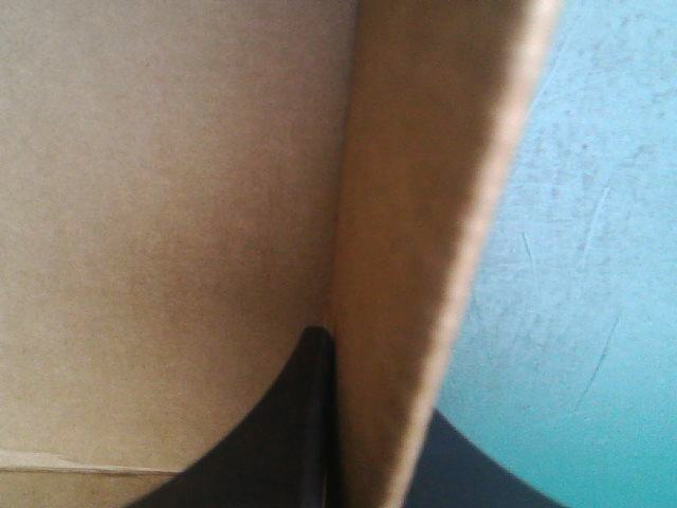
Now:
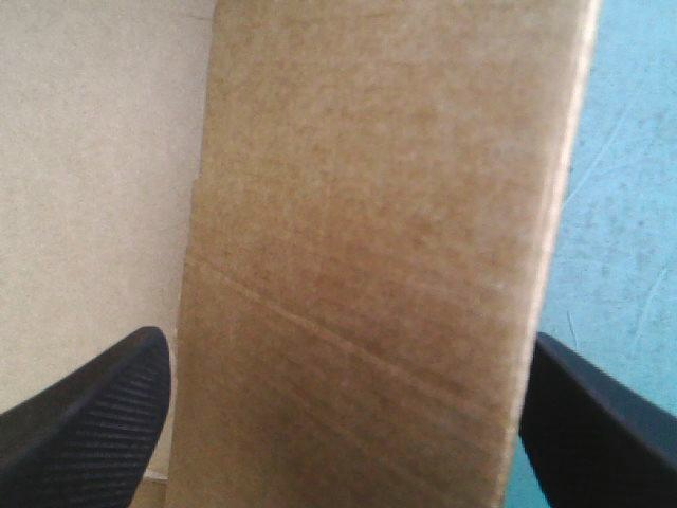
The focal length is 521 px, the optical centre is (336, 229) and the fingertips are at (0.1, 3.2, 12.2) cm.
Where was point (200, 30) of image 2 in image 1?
out of view
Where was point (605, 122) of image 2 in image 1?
[548, 54]
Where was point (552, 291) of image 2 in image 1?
[508, 214]
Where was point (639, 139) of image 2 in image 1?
[579, 68]
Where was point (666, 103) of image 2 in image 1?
[601, 34]
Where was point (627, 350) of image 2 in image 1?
[578, 264]
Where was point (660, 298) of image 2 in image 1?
[605, 215]
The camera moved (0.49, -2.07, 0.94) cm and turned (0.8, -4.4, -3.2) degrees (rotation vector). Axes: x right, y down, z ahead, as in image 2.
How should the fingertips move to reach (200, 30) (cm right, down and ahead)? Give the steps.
Same point in image 1: out of view, so can't triangulate
Depth: about 18.2 cm
Right of the camera = (x - centre x) * depth / focal length = (200 - 336) * 18.2 / 521 = -4.8 cm
Down from the camera = (y - centre y) * depth / focal length = (30 - 229) * 18.2 / 521 = -7.0 cm
Offset = (right, down, depth) - fingertips = (-4.8, -7.0, 18.2) - (0.1, 3.2, 12.2) = (-4.9, -10.2, 6.0) cm
Would closing now pinch that exact spot? no
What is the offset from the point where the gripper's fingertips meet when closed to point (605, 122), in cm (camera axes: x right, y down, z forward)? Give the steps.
Same point in image 1: (548, 54)
Lens distortion: small
Without the rotation = (548, 54) rotated by (-0.8, 4.4, 3.2) degrees = (605, 70)
Parallax in y = 70 - 122 = -52 px
Pixels from centre = 70 - 229 = -159 px
Depth = (focal length * move down - pixels from centre * move ahead) / parallax = (521 * (-2.07) - (-159) * 0.94) / (-52) = (-1078.47 - (-149.46)) / (-52) = -929.01 / (-52) = 17.9 cm
Right of the camera: about 9.1 cm
Down from the camera: about -3.6 cm
Offset = (right, down, depth) - fingertips = (9.1, -3.6, 17.9) - (0.1, 3.2, 12.2) = (9.0, -6.8, 5.7) cm
Would closing now pinch that exact spot? no
